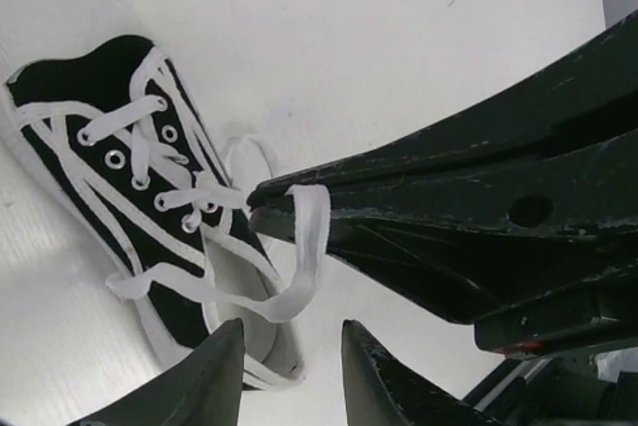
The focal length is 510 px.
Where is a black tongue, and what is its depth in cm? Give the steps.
Pixel: (94, 79)
Endpoints: (15, 104), (139, 66)
Size in the image = √((139 − 15)² + (104 − 66)²) = 130 px
Real size ≈ 6.0 cm
Distance = focal length × real size ÷ size in the image = 510 × 6.0 ÷ 130 = 23.5 cm
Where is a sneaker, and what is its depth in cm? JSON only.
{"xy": [89, 105], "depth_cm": 23.5}
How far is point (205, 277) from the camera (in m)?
0.24
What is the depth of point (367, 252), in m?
0.16
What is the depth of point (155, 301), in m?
0.26
